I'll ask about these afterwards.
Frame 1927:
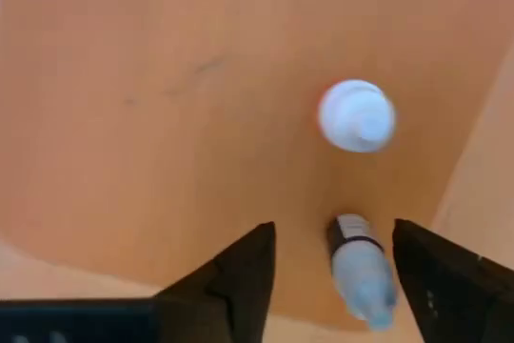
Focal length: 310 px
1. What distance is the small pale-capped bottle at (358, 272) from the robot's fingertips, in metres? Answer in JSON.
{"estimate_m": 0.029}
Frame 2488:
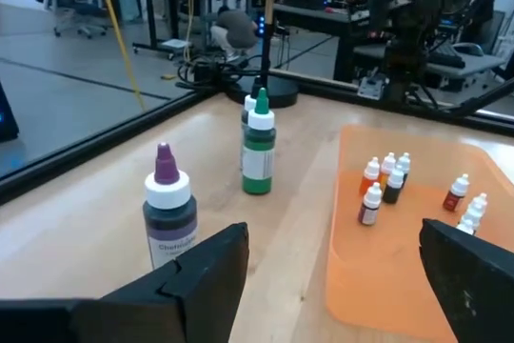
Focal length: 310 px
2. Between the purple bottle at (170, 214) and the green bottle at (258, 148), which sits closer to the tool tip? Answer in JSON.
{"estimate": "purple bottle"}
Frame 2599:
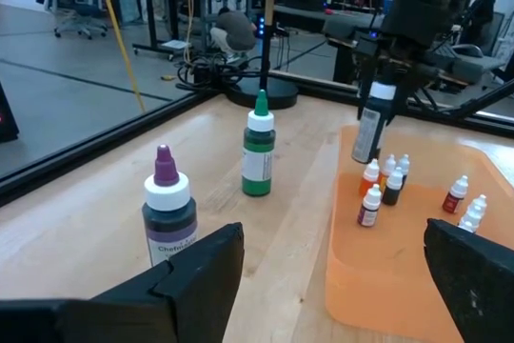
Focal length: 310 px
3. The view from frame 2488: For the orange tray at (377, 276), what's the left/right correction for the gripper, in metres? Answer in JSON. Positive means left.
{"left_m": -0.039}
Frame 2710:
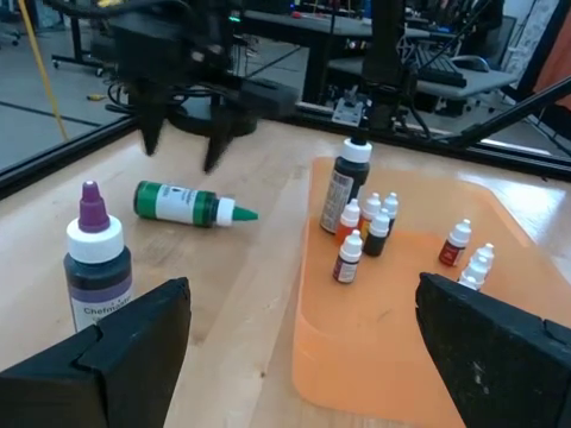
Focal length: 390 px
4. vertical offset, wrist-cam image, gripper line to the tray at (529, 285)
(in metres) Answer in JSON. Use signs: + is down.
{"down_m": 0.100}
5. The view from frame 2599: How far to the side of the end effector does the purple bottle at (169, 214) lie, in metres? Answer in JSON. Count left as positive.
{"left_m": 0.099}
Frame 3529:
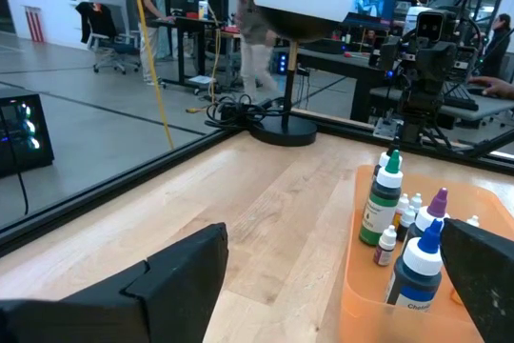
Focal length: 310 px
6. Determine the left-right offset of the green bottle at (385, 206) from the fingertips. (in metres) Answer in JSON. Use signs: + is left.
{"left_m": -0.084}
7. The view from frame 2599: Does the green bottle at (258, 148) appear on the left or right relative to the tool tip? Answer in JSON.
{"estimate": "left"}
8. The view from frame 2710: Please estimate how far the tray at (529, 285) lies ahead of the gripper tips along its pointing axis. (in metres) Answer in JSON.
{"estimate_m": 0.172}
